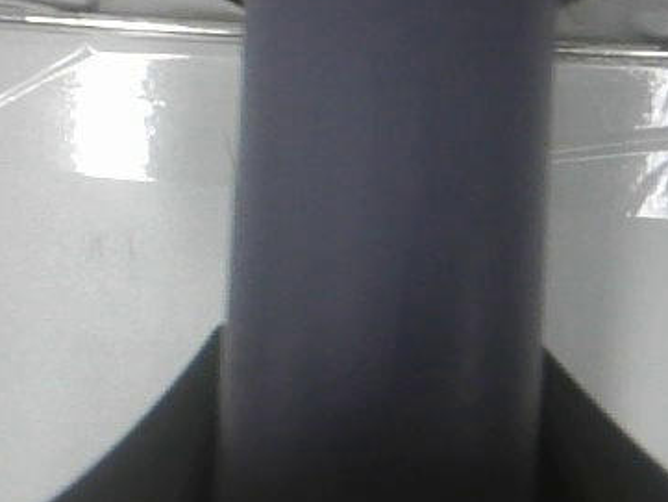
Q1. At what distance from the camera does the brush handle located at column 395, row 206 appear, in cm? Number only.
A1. 8.0

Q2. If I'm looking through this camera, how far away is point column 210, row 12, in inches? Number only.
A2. 7.2

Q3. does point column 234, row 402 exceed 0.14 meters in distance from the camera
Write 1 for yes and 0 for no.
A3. 0

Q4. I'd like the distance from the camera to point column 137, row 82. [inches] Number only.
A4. 7.4

